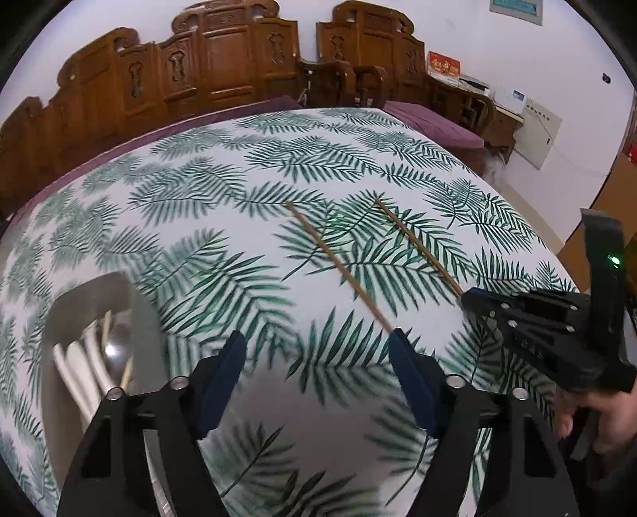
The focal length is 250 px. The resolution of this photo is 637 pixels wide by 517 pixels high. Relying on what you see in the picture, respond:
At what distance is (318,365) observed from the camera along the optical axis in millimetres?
175

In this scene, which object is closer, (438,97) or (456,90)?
(456,90)

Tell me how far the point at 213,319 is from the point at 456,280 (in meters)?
0.24

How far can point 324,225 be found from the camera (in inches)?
10.49

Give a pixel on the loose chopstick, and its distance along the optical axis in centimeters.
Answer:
(339,263), 23.5 centimeters

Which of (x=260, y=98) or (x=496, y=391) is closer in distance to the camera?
(x=496, y=391)

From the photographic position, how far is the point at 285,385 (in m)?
0.16

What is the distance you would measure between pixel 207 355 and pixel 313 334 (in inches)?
3.46

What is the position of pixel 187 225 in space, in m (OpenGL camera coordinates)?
(-0.156, 0.054, -0.260)

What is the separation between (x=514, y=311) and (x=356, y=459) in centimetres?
16.1

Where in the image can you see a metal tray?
[68,302]

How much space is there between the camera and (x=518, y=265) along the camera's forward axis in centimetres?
25.0

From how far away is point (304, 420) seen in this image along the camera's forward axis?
5.86 inches

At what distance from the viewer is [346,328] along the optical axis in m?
0.20

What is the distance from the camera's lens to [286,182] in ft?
1.03

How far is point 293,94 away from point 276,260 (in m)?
1.16

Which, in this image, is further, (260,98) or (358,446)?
(260,98)

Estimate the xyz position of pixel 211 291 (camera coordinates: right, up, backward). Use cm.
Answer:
(-9.7, -1.9, -20.8)

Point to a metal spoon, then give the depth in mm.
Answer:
[116, 346], 144 mm

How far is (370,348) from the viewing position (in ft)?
0.60
